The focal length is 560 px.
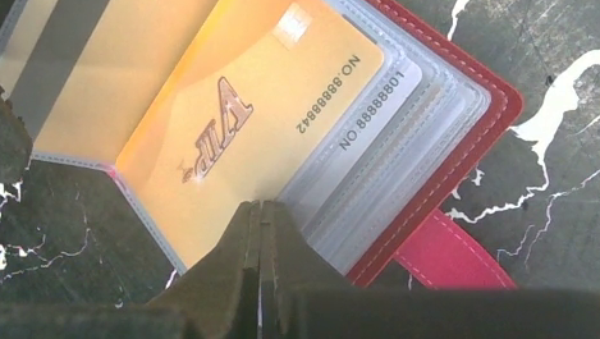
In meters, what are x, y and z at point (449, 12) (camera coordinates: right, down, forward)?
(0.043, -0.046, 0.161)

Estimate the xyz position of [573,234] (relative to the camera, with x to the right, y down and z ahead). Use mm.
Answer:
(79, 19, 165)

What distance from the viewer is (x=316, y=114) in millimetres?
145

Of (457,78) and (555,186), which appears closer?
(457,78)

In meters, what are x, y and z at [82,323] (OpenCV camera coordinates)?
(-0.013, 0.009, 0.034)

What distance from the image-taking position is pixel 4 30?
132mm

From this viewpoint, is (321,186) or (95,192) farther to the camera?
(95,192)

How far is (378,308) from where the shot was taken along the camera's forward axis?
0.036 metres

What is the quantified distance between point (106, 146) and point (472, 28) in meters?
0.117

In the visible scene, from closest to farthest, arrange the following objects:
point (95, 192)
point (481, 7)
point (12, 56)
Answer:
point (12, 56) < point (481, 7) < point (95, 192)

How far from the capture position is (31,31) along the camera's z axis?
13.3 centimetres

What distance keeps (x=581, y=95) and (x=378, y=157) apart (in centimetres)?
6.2

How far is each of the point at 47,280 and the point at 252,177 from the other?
121mm

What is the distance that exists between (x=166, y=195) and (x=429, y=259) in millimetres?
84

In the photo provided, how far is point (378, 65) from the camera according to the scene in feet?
0.452

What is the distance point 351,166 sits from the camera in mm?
146

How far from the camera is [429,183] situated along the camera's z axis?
14.9 cm

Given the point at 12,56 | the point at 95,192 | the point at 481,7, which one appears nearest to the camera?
the point at 12,56

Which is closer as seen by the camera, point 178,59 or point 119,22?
point 119,22

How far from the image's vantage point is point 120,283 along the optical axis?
0.214 m

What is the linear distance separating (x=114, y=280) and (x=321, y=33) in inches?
5.17

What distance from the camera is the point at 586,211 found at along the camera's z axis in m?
0.163
